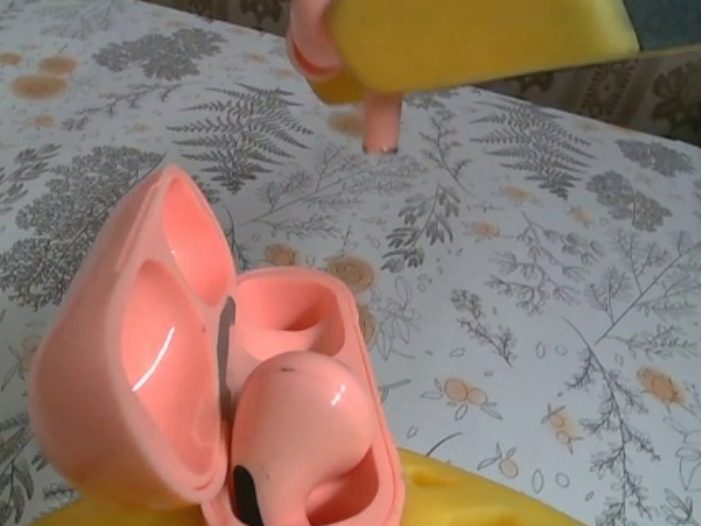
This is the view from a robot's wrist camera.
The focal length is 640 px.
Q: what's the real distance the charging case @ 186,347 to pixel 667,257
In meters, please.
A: Roughly 0.417 meters.
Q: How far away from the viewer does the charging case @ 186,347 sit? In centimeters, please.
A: Roughly 7.1 centimeters.
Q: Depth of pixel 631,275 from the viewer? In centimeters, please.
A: Roughly 40.4 centimeters.
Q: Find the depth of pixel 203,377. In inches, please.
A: Roughly 2.8 inches.
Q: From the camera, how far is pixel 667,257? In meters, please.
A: Roughly 0.426 meters.
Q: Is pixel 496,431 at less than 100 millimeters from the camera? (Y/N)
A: N.
